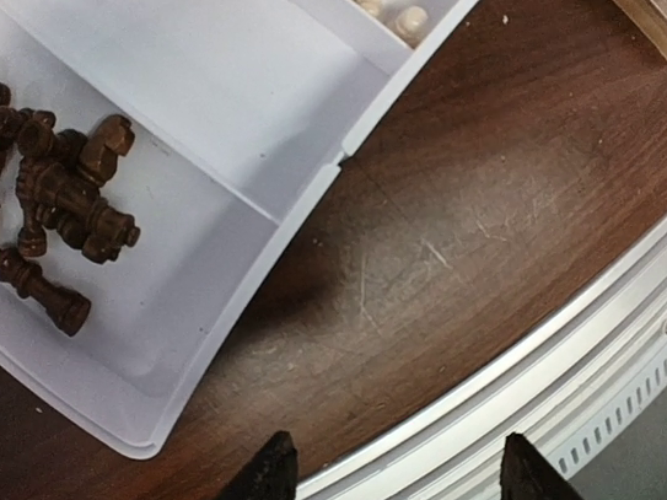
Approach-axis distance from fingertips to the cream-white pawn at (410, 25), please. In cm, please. 10.7 centimetres along the approach axis.
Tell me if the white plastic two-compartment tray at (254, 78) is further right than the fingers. No.
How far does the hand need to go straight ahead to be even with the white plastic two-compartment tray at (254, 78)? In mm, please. Still 105 millimetres.
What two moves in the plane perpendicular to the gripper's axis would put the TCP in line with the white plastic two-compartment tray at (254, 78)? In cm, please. The gripper should go 6.0 centimetres left and 8.4 centimetres up.
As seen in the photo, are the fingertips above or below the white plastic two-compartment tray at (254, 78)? The fingertips appear below the white plastic two-compartment tray at (254, 78) in the photo.
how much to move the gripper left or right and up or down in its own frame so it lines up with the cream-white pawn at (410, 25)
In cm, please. The in-plane displacement from the gripper axis to the cream-white pawn at (410, 25) amounts to 0.4 centimetres right and 10.3 centimetres up.
